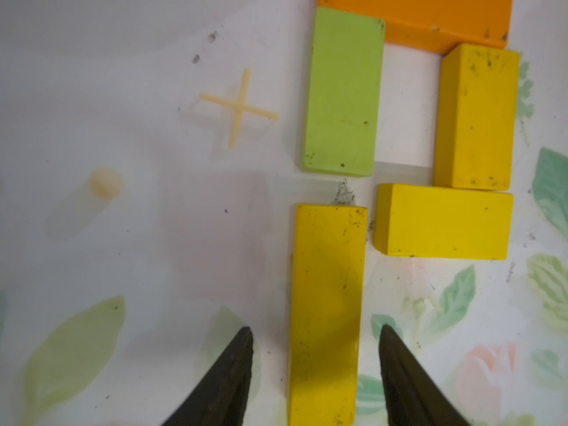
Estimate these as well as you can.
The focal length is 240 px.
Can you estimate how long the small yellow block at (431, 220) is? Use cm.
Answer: approx. 6.3 centimeters
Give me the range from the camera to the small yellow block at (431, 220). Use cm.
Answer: approx. 10.7 centimeters
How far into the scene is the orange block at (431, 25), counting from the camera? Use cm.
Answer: approx. 10.3 centimeters
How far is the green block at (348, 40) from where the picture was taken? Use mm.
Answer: approx. 98 millimeters
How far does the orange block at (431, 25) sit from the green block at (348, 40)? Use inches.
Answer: approx. 1.5 inches
